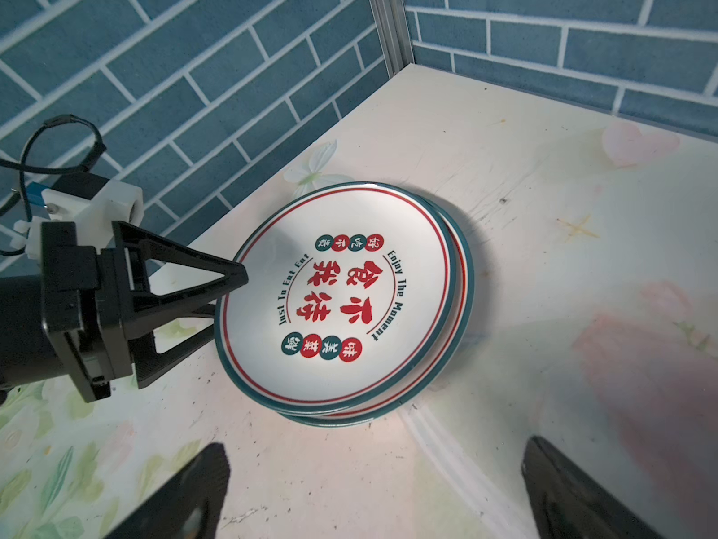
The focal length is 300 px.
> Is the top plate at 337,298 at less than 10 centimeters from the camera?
nope
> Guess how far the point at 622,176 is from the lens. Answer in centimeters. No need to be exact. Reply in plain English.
Along the camera's viewing axis, the point at 622,176 is 24 centimeters out.
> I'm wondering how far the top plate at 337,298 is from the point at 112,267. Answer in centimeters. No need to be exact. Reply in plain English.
Straight-line distance, the point at 112,267 to the top plate at 337,298: 15 centimeters.
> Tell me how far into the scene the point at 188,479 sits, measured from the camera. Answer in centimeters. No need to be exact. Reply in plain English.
The depth of the point at 188,479 is 8 centimeters.
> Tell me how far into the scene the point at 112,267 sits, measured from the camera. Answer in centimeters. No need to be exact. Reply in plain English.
The point at 112,267 has a depth from the camera of 17 centimeters.
